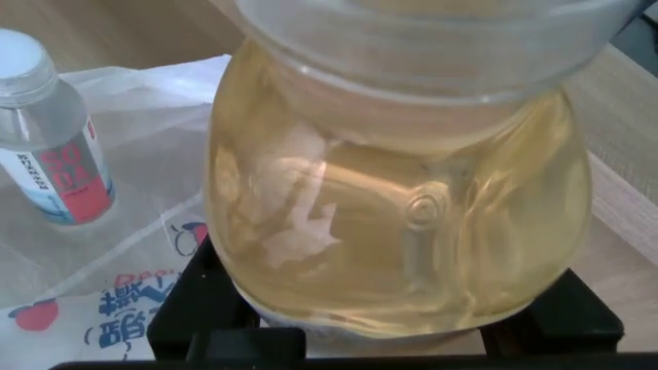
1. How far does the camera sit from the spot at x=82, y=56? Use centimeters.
42
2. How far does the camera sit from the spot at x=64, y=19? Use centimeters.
43
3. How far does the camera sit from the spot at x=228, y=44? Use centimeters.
51
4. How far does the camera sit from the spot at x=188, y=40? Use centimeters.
49
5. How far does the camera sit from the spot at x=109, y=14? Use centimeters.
46
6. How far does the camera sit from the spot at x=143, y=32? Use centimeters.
47
